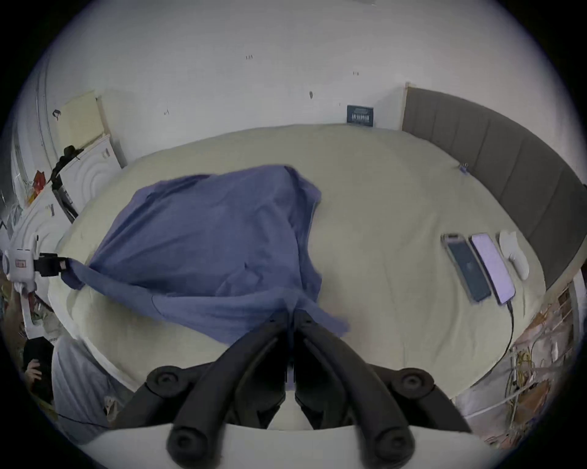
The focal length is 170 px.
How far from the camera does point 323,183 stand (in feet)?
1.25

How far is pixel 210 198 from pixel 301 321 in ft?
1.08

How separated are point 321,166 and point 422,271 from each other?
353 mm

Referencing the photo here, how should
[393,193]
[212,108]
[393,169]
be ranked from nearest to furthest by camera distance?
[393,193] → [393,169] → [212,108]

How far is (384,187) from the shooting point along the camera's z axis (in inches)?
14.31

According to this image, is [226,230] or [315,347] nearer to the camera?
[315,347]

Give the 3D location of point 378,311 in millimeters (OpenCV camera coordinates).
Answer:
(110, 99, 194)

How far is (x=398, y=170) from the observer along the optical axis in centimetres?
41.6

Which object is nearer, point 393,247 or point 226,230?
point 393,247

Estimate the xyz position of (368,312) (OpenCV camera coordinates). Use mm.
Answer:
(95, 99, 195)

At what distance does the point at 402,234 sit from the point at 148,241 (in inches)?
19.16

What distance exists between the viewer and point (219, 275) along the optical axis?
23.1cm

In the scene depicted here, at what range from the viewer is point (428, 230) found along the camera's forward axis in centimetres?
27.0

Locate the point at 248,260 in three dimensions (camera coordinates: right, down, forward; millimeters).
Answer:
(-64, 37, 240)

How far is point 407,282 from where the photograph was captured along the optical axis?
0.21m

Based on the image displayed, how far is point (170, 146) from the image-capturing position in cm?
97.0

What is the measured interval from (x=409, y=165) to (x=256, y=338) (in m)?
0.58

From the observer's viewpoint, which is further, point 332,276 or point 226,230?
point 226,230

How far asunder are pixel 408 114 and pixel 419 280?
103.6 centimetres

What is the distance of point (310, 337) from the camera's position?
7.5 cm

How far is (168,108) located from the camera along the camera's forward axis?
30.19 inches

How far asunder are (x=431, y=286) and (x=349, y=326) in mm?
146

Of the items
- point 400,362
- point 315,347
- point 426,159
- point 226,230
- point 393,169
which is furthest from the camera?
point 426,159
